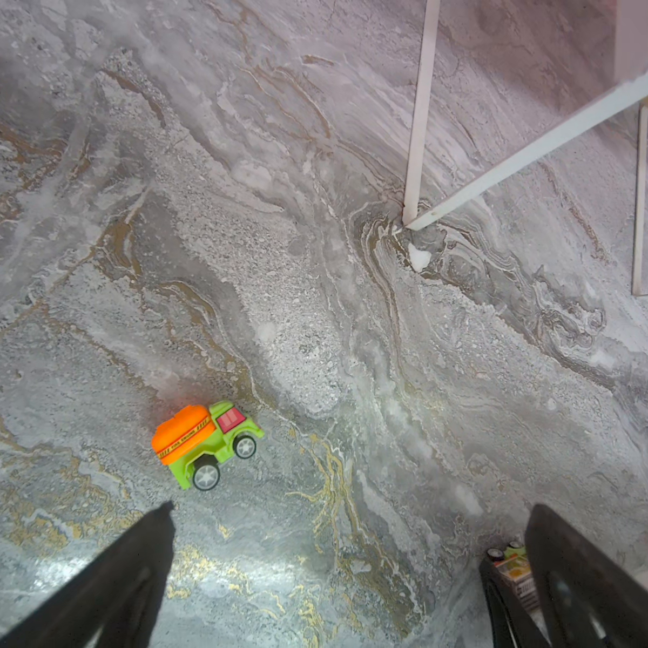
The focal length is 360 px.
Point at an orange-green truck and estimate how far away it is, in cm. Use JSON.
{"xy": [200, 437], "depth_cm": 18.6}
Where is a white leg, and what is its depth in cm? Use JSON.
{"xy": [603, 109], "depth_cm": 14.0}
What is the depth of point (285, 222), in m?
0.237
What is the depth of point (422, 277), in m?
0.277
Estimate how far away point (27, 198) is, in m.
0.184
